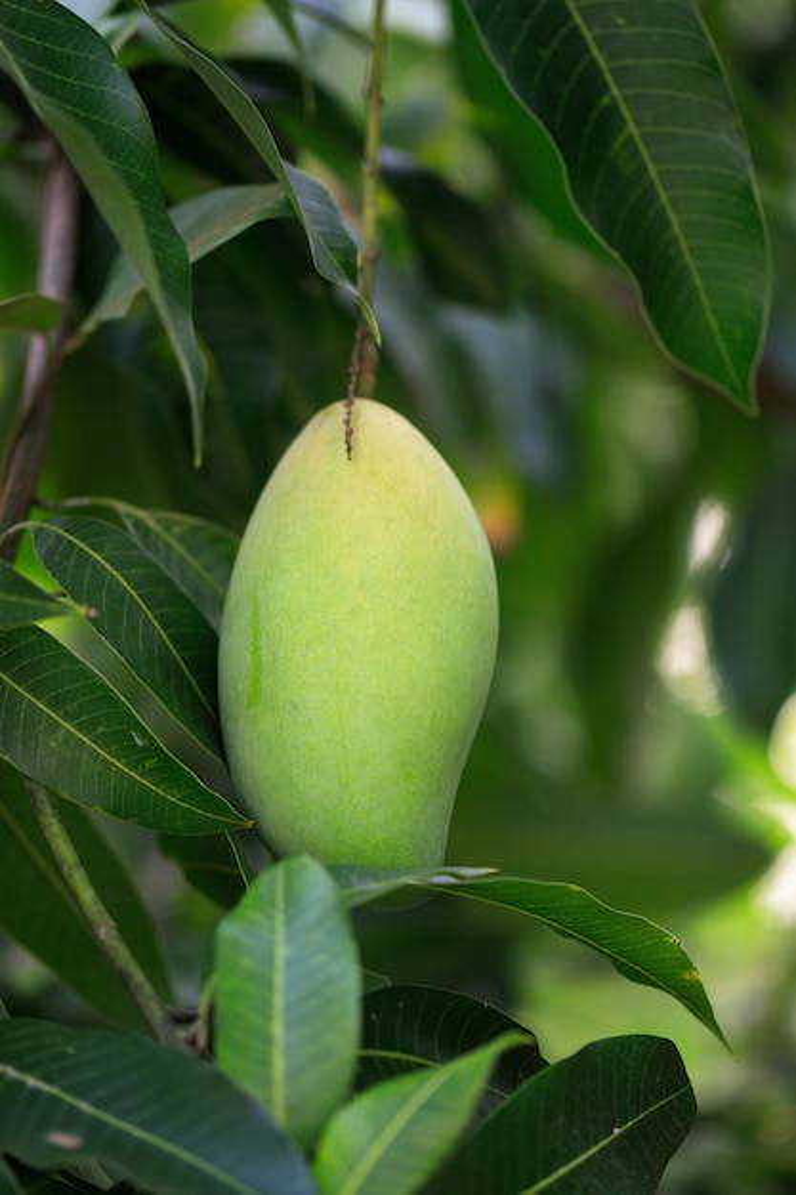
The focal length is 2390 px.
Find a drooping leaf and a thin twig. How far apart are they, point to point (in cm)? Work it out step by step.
Drooping leaf: at (567, 921), depth: about 68.5 cm
Thin twig: at (102, 919), depth: about 68.2 cm
Gap across the image: about 13.3 cm
Depth gap = 68.5 - 68.2 = 0.3 cm
Straight-line distance = sqrt(gap across the image^2 + depth gap^2) = sqrt(13.3^2 + 0.3^2) = 13.3 cm
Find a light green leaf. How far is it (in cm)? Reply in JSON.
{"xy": [289, 995], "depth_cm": 59.1}
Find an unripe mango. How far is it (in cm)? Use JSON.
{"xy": [357, 644], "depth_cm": 70.7}
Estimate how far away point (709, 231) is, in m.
0.85
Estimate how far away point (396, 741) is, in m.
0.71
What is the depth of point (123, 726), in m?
0.71
